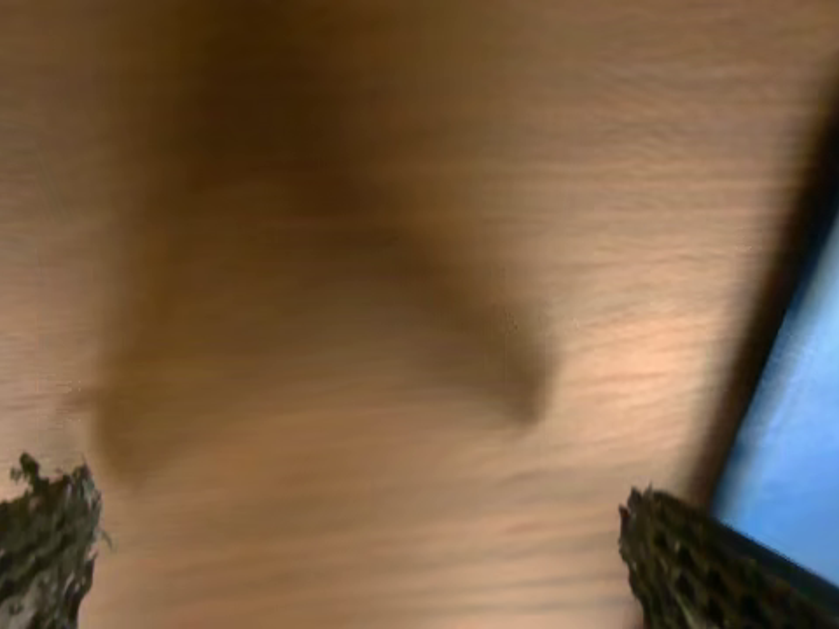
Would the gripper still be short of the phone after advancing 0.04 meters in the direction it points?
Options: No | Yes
No
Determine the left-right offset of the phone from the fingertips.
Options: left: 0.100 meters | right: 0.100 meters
right: 0.100 meters
